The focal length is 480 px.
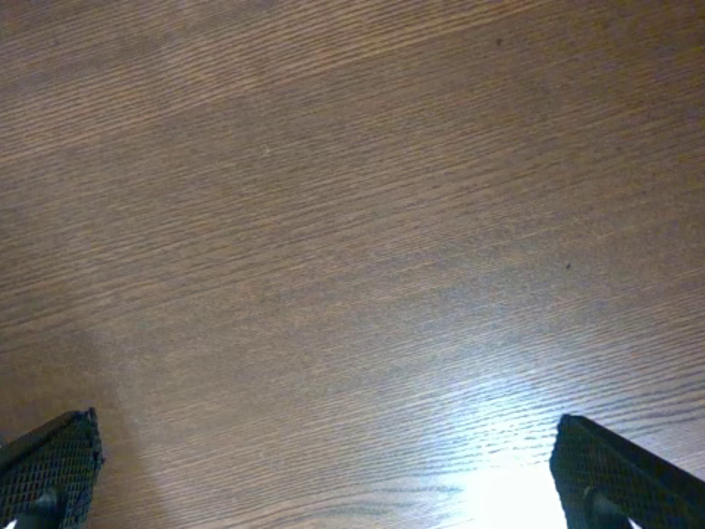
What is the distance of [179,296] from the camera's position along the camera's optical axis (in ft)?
0.92

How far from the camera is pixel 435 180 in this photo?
0.28 m

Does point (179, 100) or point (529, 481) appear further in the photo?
point (529, 481)

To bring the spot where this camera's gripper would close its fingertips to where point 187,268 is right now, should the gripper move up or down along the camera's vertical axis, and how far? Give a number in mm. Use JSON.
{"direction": "up", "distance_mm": 32}

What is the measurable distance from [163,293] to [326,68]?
0.538ft

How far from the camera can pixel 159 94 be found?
0.27m

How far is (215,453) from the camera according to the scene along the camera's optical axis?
29.3 cm

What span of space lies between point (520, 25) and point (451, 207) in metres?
0.11

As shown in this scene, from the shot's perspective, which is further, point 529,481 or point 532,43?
point 529,481

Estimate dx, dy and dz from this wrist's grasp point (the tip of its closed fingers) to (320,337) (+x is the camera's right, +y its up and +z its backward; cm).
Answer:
(-1.3, -1.0, -19.5)

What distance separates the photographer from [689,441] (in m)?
0.31

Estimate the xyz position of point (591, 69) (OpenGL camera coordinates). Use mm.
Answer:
(138, 113, -284)

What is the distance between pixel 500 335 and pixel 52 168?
0.942 ft

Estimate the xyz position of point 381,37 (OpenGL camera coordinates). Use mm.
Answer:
(16, 131, -274)

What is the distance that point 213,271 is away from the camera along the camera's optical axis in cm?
28.2

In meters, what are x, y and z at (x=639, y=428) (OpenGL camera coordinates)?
(0.179, -0.102, -0.307)

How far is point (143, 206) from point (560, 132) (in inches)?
9.83

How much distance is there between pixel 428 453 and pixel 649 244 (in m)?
0.18

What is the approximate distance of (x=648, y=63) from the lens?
285 mm

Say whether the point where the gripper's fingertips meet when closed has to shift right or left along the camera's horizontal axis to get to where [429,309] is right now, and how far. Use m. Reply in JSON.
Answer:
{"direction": "right", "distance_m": 0.052}

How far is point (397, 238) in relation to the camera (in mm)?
287

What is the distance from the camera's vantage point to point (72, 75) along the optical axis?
0.872 feet

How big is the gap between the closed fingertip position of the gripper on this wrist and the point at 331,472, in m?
0.23

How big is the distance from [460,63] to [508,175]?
0.232ft
